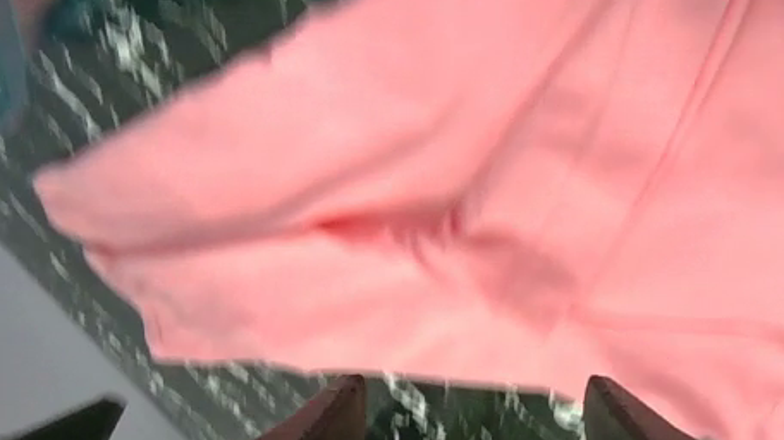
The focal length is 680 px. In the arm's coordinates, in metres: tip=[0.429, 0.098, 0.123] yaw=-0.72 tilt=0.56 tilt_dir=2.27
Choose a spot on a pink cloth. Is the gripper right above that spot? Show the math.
Pink cloth: pixel (674, 136)
Spot straight below the gripper: (651, 153)
Gap right in the image: about 0.007 m
Gap up in the image: about 0.009 m
Image right, in the arm's axes = (cos(yaw), sin(yaw)) = (cos(-0.72), sin(-0.72)) = (0.752, -0.659)
Image up, in the arm's axes = (-sin(yaw), cos(yaw)) = (0.659, 0.752)
Move = gap right * image right + gap up * image up = 0.007 * (0.752, -0.659) + 0.009 * (0.659, 0.752) = (0.011, 0.002) m
Goal = tip + move = (0.429, 0.098) + (0.011, 0.002) = (0.440, 0.100) m
Length of the move = sqrt(0.011^2 + 0.002^2) = 0.011 m
Lined up (within 0.02 m)? 0.011 < 0.02, so yes
